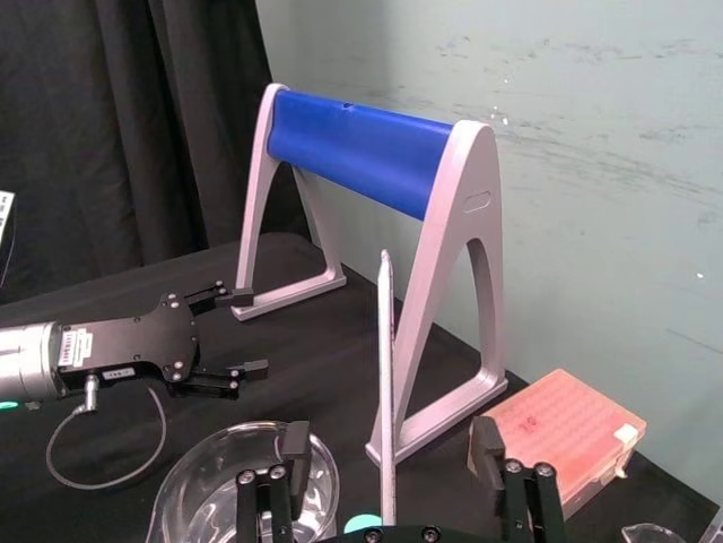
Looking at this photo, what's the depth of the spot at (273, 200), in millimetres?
The camera is 1125 mm from the spot at (273, 200).
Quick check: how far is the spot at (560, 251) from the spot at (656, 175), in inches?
Estimated: 7 in.
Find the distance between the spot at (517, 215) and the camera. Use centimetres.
72 cm or so.
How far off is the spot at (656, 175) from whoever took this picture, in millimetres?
It's about 538 mm away.
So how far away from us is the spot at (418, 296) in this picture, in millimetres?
That's 321 mm.
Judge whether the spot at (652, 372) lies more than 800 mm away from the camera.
no
